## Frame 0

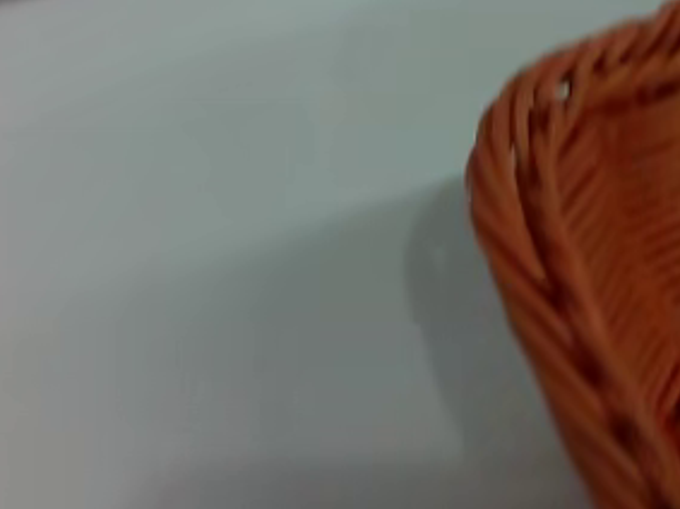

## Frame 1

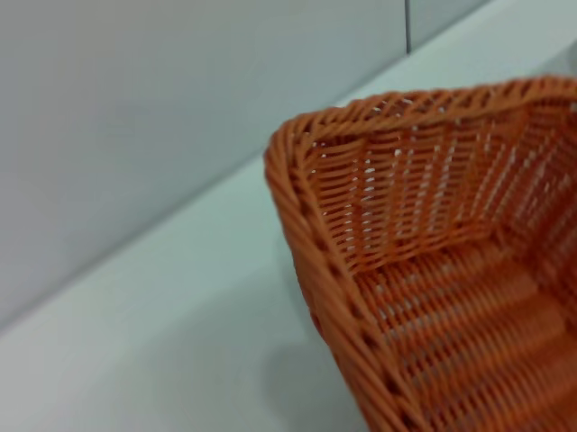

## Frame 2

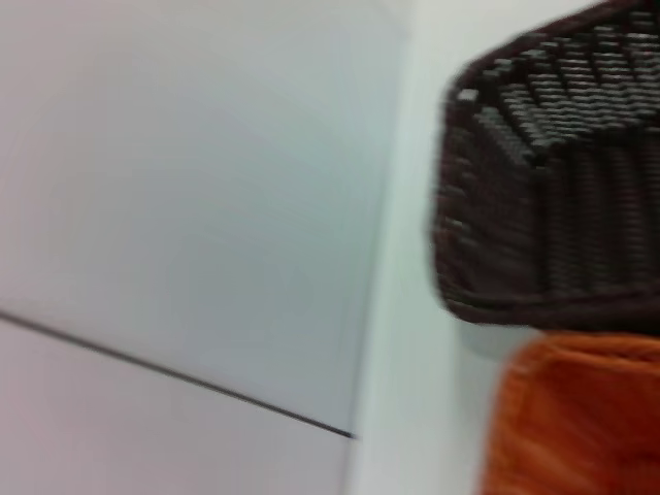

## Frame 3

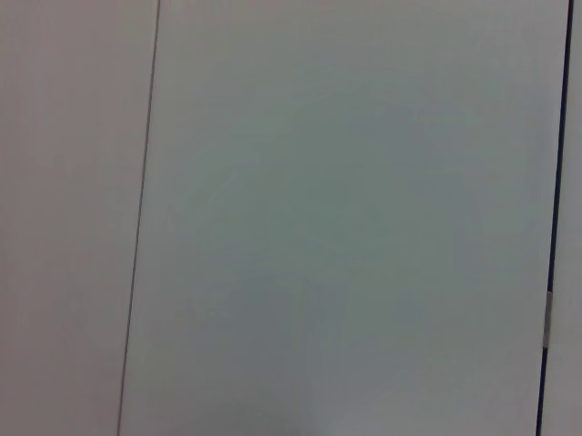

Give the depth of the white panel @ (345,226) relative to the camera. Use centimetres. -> about 48.8 cm
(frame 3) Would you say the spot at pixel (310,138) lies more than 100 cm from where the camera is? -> nope
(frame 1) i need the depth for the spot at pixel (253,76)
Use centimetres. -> about 39.8 cm
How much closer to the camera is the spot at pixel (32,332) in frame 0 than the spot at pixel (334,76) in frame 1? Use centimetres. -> 8.8 cm
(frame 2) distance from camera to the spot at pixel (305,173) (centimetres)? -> about 55.3 cm
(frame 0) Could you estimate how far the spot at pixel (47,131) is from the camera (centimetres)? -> about 38.7 cm
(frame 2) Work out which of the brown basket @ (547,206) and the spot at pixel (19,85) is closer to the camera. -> the spot at pixel (19,85)
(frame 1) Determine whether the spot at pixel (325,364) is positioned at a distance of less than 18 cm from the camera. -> nope
